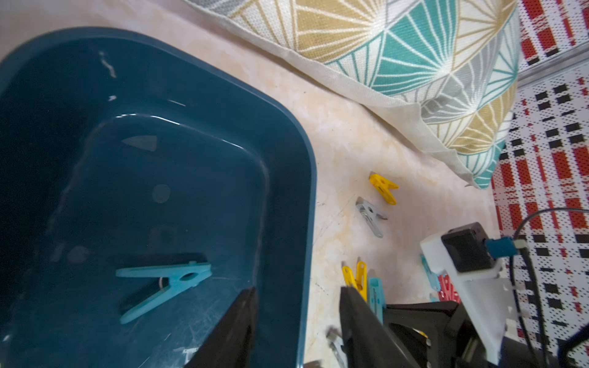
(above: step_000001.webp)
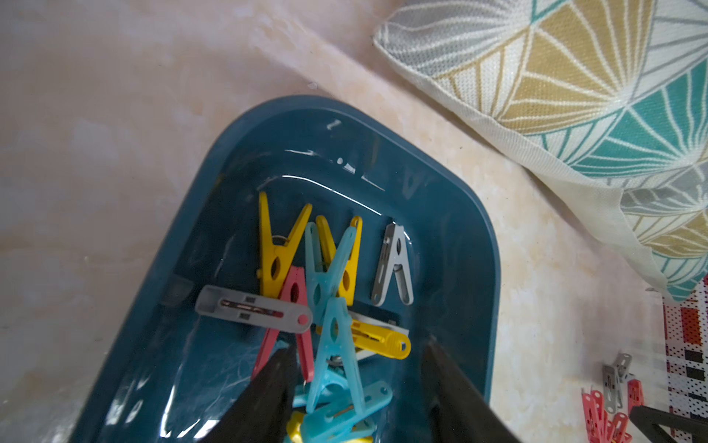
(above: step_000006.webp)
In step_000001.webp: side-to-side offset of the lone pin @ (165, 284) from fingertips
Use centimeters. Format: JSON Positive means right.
{"right_cm": -9.3}
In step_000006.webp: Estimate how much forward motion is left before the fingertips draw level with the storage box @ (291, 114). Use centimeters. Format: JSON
{"estimate_cm": 4.4}
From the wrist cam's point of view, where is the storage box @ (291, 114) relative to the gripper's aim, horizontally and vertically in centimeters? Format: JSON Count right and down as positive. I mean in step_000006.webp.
{"right_cm": -2.7, "down_cm": -7.8}
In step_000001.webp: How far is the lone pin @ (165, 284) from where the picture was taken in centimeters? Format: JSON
{"estimate_cm": 14.6}
